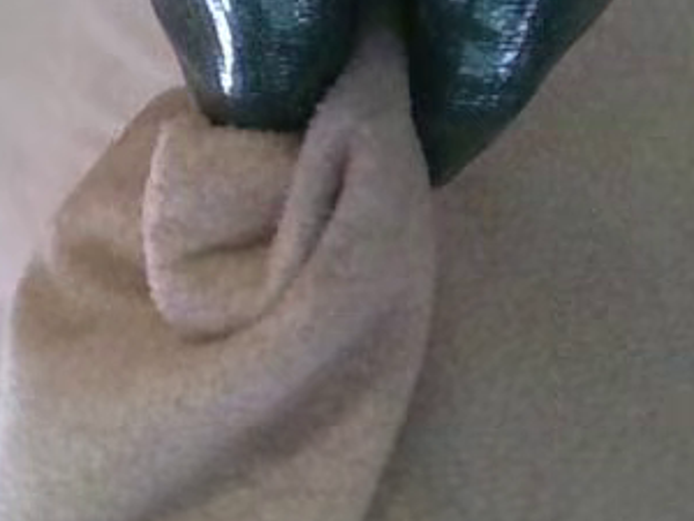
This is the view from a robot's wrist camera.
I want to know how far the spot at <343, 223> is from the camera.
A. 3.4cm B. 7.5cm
B. 7.5cm
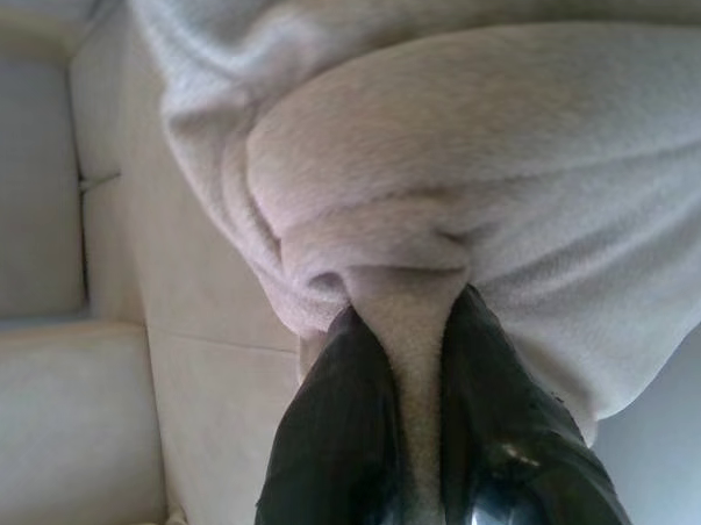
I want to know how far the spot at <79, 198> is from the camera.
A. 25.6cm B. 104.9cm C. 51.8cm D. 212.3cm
B. 104.9cm
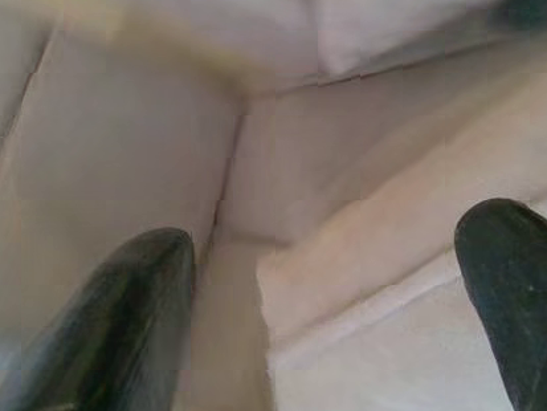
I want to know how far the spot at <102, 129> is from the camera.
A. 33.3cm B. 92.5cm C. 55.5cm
B. 92.5cm
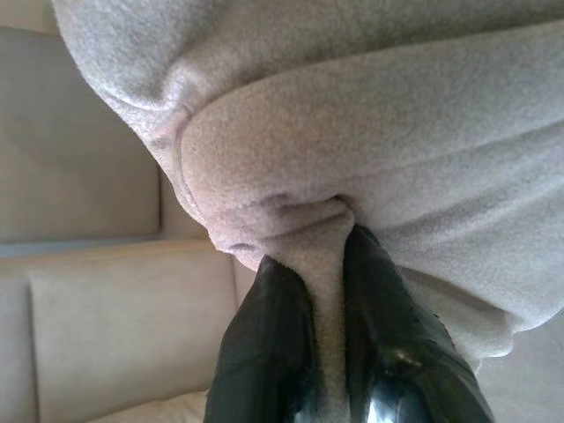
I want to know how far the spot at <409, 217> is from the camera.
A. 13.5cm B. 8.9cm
B. 8.9cm
